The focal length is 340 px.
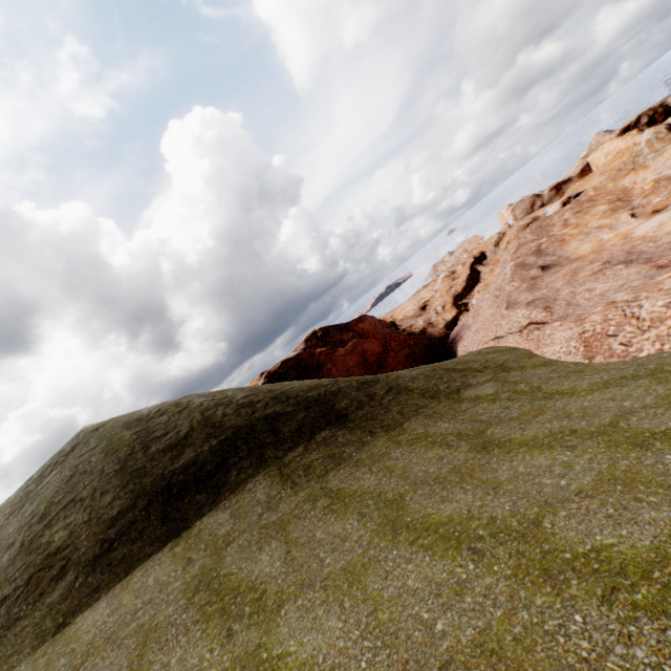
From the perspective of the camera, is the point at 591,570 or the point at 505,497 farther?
the point at 505,497

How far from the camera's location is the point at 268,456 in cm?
1139

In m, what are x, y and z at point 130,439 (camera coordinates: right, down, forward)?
(-8.36, 4.25, 13.68)

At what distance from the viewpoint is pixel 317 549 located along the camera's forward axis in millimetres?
6777

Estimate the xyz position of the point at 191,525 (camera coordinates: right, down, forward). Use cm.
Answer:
(-416, 549, 968)

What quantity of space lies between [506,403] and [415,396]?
367cm

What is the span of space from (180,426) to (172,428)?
0.38m

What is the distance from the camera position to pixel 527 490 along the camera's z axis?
576cm

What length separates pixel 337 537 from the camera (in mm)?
6914

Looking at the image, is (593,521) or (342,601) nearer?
(593,521)

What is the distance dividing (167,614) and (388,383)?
11.0 meters

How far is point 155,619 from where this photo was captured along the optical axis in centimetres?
673

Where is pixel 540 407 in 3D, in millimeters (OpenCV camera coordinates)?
(5637, 1975, 9227)

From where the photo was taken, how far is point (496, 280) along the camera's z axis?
2995 cm

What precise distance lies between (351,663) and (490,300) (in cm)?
2991

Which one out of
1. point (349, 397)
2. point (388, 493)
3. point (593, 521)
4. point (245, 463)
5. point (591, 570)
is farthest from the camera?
point (349, 397)

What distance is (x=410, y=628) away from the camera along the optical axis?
398 cm

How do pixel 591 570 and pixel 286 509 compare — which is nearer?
pixel 591 570

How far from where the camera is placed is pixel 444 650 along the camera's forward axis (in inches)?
137

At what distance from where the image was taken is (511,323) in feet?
60.5

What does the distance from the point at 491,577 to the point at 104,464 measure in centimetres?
1381

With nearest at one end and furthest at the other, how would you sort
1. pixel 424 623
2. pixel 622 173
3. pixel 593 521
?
pixel 424 623
pixel 593 521
pixel 622 173

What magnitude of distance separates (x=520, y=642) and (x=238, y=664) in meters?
4.05
